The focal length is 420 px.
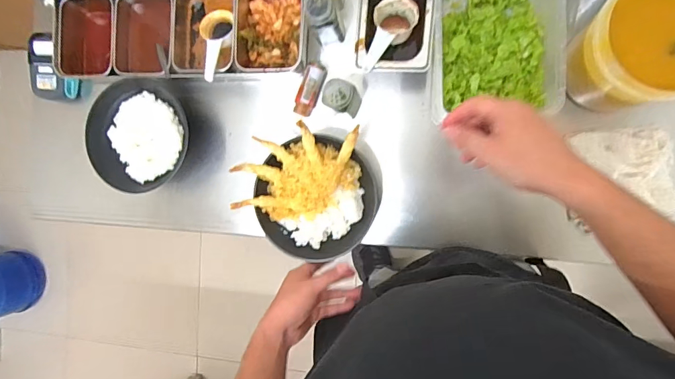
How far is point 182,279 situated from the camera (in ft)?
4.82

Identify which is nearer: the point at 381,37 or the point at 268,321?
the point at 268,321

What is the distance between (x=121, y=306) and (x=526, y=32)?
4.845 ft

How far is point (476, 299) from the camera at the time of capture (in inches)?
14.46

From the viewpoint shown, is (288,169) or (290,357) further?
(288,169)

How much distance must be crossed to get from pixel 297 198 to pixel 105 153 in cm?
32.7

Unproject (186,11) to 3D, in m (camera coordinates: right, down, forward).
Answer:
(-0.240, -0.282, 0.664)

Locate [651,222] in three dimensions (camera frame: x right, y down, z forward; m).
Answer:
(0.246, 0.026, 0.343)

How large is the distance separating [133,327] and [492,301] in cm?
145.3

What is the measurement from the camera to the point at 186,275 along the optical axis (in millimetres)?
1479

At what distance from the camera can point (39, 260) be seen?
148.8cm

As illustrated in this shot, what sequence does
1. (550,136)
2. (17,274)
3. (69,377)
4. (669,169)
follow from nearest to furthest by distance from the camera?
(550,136), (669,169), (17,274), (69,377)

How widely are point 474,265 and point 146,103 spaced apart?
1.774 feet

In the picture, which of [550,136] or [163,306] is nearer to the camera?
[550,136]

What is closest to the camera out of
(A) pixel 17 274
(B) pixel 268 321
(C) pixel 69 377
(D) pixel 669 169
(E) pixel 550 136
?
(E) pixel 550 136

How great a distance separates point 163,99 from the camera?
65.7 cm

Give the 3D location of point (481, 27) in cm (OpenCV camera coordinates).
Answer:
(19.6, -22.1, 59.5)

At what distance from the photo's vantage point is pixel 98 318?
151.7cm

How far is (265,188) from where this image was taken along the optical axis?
619mm

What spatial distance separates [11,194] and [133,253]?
0.58m

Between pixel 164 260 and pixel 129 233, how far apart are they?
0.16 meters

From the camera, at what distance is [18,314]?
1441 millimetres

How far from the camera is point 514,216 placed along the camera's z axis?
80.3cm
